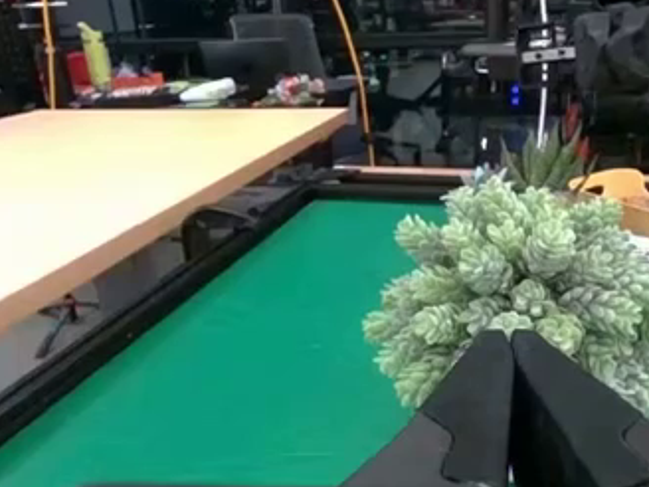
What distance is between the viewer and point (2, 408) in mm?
405

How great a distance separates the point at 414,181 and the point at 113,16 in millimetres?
2841

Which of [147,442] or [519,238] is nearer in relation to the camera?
[519,238]

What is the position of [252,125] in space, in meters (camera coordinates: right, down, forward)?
(-0.122, -0.209, 1.174)

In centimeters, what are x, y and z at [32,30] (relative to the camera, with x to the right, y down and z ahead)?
(-90.5, -67.1, 219.2)

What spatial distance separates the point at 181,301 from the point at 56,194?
0.37 metres

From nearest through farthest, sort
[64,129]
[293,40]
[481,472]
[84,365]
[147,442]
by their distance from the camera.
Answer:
[481,472]
[147,442]
[84,365]
[64,129]
[293,40]

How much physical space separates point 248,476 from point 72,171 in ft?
2.33

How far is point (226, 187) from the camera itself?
858 mm

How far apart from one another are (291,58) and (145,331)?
200.9 centimetres

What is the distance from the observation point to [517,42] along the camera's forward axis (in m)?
0.56

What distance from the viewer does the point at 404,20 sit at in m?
3.33

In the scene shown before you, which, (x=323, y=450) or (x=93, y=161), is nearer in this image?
(x=323, y=450)

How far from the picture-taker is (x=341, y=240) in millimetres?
658

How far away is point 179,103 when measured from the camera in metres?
2.00

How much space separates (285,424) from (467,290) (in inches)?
6.11

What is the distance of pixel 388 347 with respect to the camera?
0.30 m

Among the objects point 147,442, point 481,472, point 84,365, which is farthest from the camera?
point 84,365

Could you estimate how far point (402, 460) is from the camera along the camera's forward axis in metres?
0.06

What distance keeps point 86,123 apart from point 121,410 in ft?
3.25

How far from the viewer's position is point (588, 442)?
2.50 inches

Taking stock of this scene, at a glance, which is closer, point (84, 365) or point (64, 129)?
point (84, 365)

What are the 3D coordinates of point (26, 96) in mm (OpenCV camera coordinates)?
(-941, -474, 2236)
